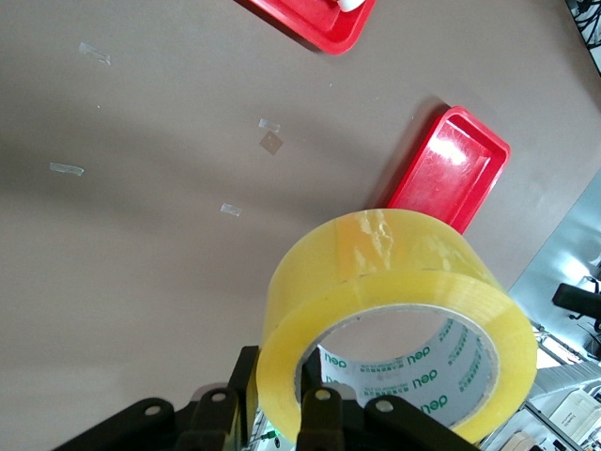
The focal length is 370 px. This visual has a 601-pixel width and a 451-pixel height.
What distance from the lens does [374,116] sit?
0.58 m

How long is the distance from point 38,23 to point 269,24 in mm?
236

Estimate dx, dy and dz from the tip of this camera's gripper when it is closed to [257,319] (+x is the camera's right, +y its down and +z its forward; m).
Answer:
(-0.075, 0.106, 0.514)

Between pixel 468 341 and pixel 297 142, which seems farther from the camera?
pixel 297 142

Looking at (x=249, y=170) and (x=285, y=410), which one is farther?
(x=249, y=170)

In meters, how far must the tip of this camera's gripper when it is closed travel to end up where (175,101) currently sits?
0.37

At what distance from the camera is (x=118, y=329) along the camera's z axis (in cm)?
53.8

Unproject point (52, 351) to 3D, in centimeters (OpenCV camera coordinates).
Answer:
(-35.1, 17.1, 50.3)

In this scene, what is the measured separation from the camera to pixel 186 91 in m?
0.43

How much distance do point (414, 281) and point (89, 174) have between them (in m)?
0.42

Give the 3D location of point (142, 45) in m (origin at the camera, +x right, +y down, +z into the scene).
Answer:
(-0.171, -0.195, 0.383)

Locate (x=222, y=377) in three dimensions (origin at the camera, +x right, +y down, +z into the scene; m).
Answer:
(-0.159, 0.288, 0.708)

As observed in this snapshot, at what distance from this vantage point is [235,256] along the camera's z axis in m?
0.58

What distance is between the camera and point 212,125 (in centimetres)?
46.2

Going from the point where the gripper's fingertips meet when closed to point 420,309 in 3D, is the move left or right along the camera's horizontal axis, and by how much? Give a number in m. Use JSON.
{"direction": "right", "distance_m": 0.050}

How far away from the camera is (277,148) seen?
1.723 ft

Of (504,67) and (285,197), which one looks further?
(504,67)

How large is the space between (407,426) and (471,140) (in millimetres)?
734

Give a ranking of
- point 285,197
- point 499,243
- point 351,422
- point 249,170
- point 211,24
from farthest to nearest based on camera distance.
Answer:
point 499,243
point 285,197
point 249,170
point 211,24
point 351,422

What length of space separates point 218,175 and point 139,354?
32.2 centimetres

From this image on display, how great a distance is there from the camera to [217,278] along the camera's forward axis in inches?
23.00

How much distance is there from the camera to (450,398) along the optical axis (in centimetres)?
15.9

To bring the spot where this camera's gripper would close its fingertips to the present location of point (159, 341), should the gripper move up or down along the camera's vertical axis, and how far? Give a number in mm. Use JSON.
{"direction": "down", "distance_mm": 120}

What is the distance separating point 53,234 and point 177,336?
0.846ft

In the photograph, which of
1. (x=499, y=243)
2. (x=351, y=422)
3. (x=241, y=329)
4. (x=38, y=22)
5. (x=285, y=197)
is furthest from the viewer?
(x=499, y=243)

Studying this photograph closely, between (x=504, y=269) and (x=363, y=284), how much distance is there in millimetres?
1179

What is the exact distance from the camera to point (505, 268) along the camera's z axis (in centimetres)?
112.5
